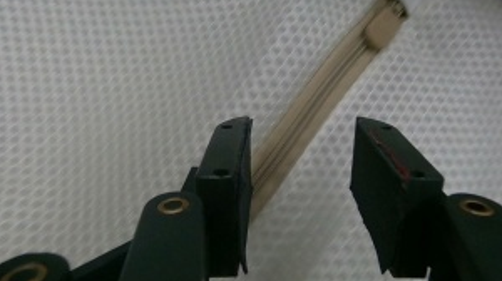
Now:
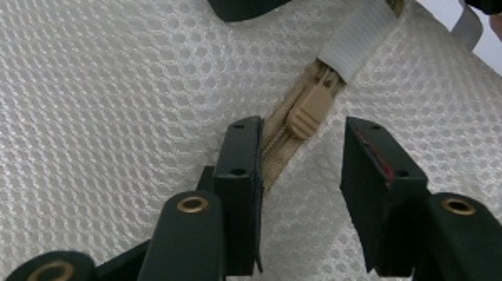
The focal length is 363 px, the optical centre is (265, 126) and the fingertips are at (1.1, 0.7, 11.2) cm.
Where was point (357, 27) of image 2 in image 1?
out of view
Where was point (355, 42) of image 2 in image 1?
out of view
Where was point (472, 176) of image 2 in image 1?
out of view
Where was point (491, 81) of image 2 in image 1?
out of view
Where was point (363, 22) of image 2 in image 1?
out of view
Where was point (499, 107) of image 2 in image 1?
out of view
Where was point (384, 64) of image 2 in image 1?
[439, 5]
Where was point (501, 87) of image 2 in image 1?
out of view
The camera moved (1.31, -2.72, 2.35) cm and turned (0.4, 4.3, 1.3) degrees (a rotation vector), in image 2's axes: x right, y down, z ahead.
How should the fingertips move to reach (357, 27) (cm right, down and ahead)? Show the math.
Match in image 1: out of view, so can't triangulate
Depth by eye ≈ 12.0 cm
Right of the camera = (x − centre x) × depth / focal length = (357 − 265) × 12.0 / 363 = 3.0 cm
Down from the camera = (y − centre y) × depth / focal length = (27 − 126) × 12.0 / 363 = -3.3 cm
From the fingertips = (right, down, depth) − fingertips = (3.0, -3.3, 12.0) − (1.1, 0.7, 11.2) = (1.9, -4.0, 0.8) cm
Between the fingers? no
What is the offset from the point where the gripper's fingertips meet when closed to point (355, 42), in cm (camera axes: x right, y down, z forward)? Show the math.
Match in image 1: out of view, so can't triangulate
Depth by eye ≈ 12.0 cm
Right of the camera = (x − centre x) × depth / focal length = (355 − 265) × 12.0 / 363 = 3.0 cm
Down from the camera = (y − centre y) × depth / focal length = (42 − 126) × 12.0 / 363 = -2.8 cm
From the fingertips = (right, down, depth) − fingertips = (3.0, -2.8, 12.0) − (1.1, 0.7, 11.2) = (1.9, -3.5, 0.8) cm
Between the fingers? no
